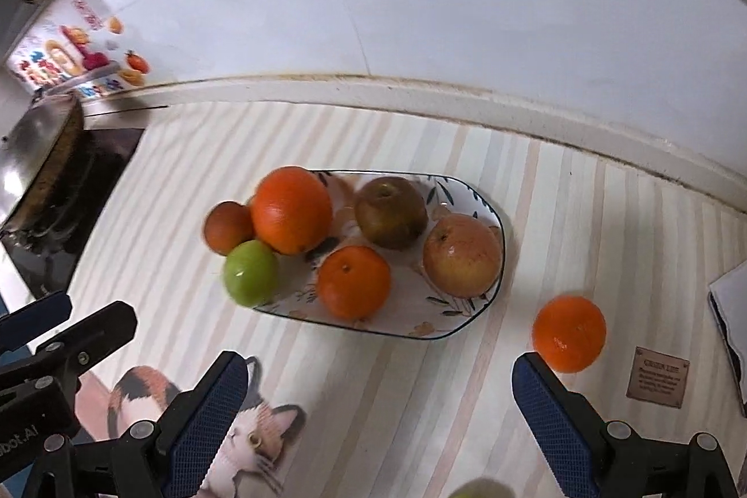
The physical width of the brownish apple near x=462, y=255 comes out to 2.5 inches.
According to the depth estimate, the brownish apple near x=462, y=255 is 10.3 inches from the camera.
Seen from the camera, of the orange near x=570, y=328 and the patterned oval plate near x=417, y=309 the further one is the patterned oval plate.
